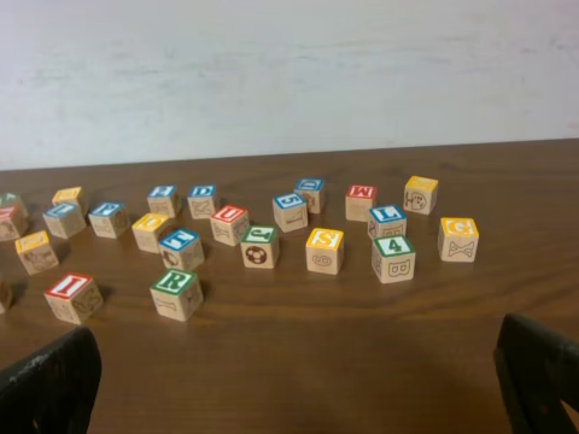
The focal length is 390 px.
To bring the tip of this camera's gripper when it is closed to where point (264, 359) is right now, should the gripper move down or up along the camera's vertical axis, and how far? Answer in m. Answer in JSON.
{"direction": "down", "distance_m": 0.072}

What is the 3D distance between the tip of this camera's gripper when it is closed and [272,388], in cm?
19.6

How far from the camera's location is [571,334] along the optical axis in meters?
0.287

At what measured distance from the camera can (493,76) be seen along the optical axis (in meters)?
0.543

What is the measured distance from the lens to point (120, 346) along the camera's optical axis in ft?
1.032

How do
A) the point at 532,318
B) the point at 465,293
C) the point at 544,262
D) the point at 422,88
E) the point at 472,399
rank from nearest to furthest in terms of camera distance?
the point at 472,399 → the point at 532,318 → the point at 465,293 → the point at 544,262 → the point at 422,88

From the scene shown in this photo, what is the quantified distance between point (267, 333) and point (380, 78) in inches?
15.88

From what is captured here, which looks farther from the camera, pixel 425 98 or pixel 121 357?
pixel 425 98

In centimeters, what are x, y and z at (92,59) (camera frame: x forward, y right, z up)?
(56.1, -28.5, 22.8)

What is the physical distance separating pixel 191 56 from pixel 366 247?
37.1cm

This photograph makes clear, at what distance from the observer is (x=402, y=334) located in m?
0.301

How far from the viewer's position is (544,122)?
57.3 centimetres

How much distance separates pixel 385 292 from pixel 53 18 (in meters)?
0.566

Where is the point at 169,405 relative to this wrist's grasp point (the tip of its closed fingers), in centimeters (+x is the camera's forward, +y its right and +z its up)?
(17.1, -8.2, -9.4)

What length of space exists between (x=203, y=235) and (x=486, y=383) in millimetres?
306

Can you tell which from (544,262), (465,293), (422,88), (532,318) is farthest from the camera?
(422,88)

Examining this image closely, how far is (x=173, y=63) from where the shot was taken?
55.8cm

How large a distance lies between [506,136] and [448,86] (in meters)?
0.126

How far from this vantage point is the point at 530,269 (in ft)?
1.145

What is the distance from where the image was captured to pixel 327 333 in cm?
30.8

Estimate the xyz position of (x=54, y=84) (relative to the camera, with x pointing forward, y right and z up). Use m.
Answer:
(0.584, -0.353, 0.199)

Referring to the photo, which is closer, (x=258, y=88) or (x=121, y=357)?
(x=121, y=357)

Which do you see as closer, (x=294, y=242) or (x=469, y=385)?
(x=469, y=385)

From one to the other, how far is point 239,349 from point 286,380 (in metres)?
0.048

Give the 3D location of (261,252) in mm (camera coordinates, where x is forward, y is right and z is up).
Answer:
(375, -27, -34)

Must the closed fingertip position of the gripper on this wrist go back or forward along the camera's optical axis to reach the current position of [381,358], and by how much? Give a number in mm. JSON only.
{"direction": "forward", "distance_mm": 189}

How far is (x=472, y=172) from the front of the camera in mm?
514
